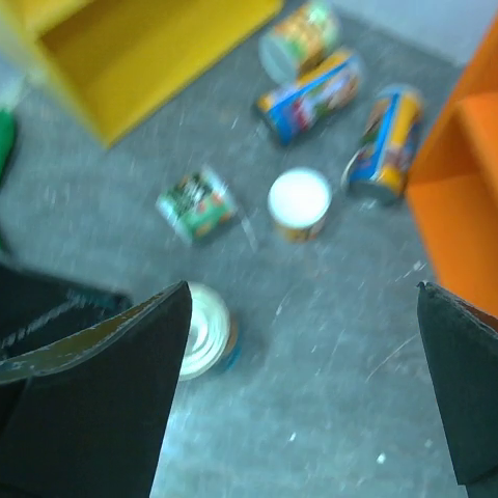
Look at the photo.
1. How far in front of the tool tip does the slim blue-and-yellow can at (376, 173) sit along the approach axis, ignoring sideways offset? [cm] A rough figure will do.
approx. 28 cm
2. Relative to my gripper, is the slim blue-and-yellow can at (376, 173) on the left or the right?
right
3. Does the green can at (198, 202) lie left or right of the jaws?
left
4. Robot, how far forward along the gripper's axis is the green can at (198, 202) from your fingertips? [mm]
approx. 245 mm
